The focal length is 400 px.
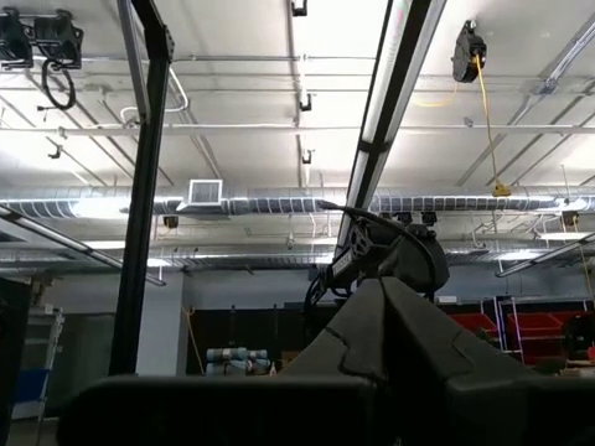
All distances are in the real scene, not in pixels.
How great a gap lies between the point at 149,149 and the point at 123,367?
0.450 meters

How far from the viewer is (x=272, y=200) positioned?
4.054 metres

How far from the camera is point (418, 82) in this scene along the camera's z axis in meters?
2.842

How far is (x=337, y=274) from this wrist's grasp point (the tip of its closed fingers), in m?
0.547

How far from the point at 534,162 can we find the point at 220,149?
3.014 meters

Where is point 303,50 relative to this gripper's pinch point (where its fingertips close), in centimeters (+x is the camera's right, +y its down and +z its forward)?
(2.1, -116.6, 255.4)

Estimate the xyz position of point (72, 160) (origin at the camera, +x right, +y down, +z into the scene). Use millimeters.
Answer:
(-2009, -563, 3803)

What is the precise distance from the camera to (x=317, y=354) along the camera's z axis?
64 mm

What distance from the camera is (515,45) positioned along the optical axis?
247.2 cm

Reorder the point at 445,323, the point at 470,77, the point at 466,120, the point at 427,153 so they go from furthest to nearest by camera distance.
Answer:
the point at 427,153
the point at 466,120
the point at 470,77
the point at 445,323

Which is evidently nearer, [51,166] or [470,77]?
[470,77]

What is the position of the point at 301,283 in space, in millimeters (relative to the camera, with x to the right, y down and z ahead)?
(70, 777, 5198)

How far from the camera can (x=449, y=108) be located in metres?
3.063

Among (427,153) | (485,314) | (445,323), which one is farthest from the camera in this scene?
(485,314)

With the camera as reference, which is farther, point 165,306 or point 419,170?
point 165,306

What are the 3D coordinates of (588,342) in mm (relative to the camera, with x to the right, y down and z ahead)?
(2986, 1232, 3787)

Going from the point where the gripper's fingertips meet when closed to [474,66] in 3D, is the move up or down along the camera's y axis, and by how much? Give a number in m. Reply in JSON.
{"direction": "up", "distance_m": 1.024}

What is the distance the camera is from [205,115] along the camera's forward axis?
3313 mm

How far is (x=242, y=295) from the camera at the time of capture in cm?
519.9

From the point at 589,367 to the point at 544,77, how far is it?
244.2cm

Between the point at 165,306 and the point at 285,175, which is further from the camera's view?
the point at 165,306

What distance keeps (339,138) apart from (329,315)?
2.952 m

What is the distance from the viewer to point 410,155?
3645mm

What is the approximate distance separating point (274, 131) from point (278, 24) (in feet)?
3.301

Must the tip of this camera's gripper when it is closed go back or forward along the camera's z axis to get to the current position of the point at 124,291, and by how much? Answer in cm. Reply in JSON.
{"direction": "forward", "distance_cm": 70.3}

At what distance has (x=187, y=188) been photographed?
4.091 meters

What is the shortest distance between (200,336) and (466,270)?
11.122ft
